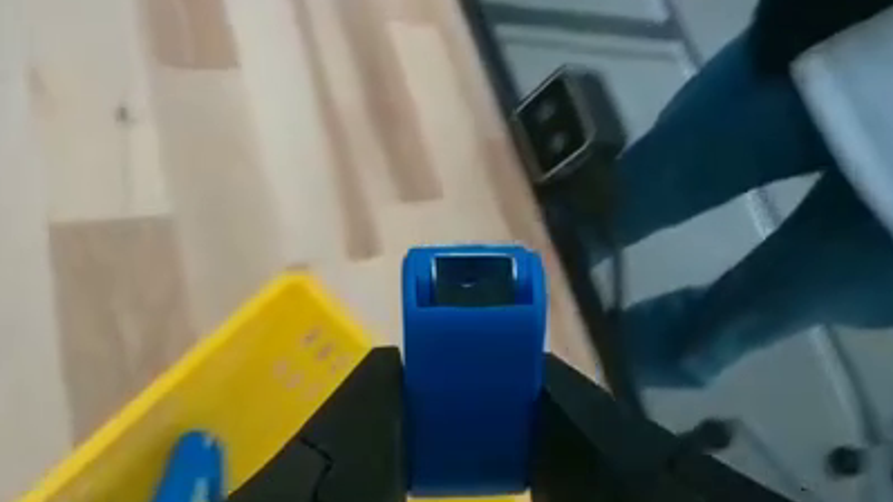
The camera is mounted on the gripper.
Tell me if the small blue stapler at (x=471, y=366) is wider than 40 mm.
nope

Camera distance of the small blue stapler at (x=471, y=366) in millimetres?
roughly 90 mm

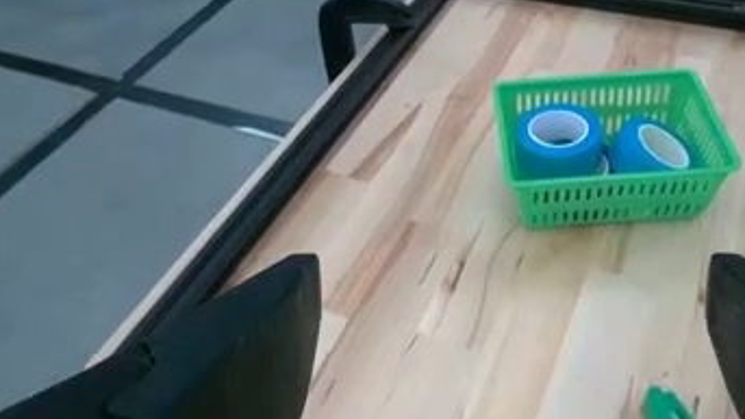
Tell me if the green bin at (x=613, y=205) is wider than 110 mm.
yep

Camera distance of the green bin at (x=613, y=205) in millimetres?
roughly 476 mm

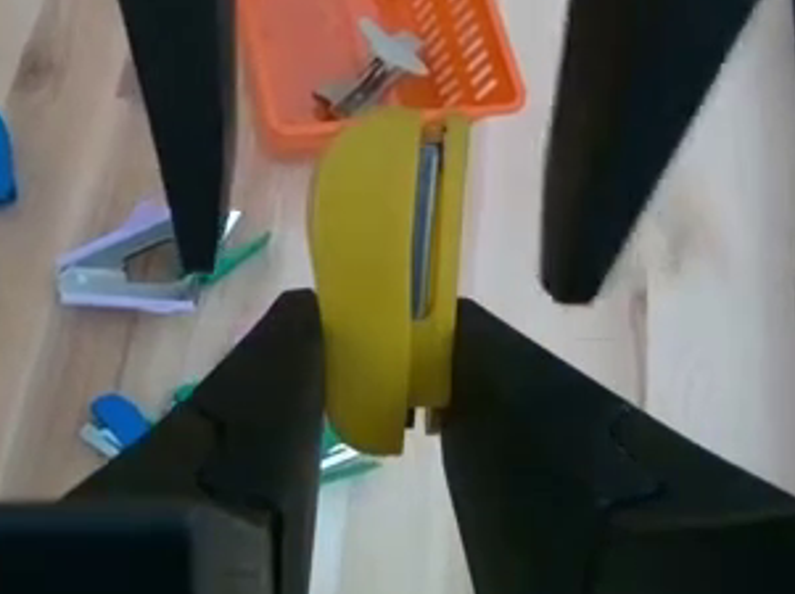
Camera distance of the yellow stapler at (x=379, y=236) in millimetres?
roughly 94 mm

